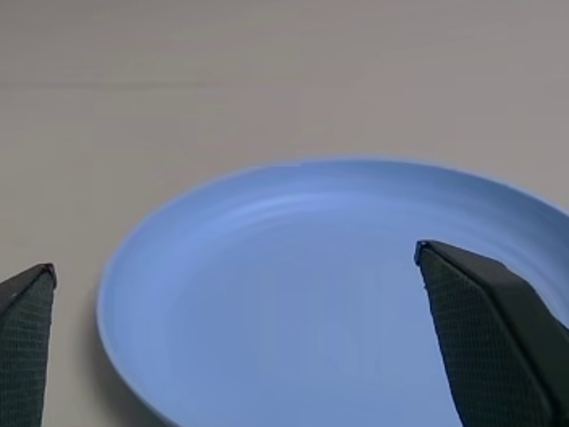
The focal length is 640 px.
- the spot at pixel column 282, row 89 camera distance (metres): 0.49
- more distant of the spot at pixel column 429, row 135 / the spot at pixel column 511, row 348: spot at pixel column 429, row 135
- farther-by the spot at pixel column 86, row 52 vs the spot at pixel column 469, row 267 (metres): 0.51
